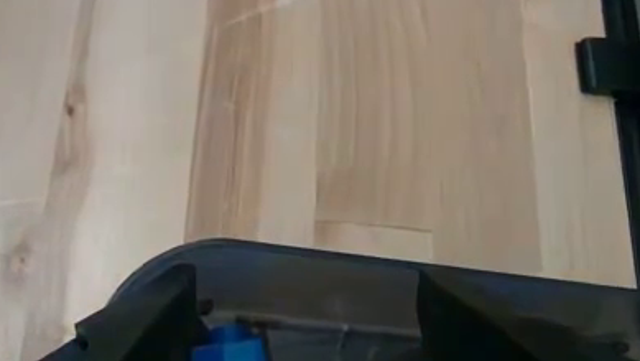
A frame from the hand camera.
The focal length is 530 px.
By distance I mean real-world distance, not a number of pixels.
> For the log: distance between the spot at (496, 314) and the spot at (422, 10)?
185mm or so.
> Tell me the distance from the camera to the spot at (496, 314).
Somewhere near 85mm.
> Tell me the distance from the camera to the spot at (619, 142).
Somewhere near 255mm.
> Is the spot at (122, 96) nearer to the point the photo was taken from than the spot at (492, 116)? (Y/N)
Y
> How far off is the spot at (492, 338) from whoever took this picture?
About 81mm from the camera.
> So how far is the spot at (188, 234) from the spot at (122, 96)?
Estimated: 56mm.
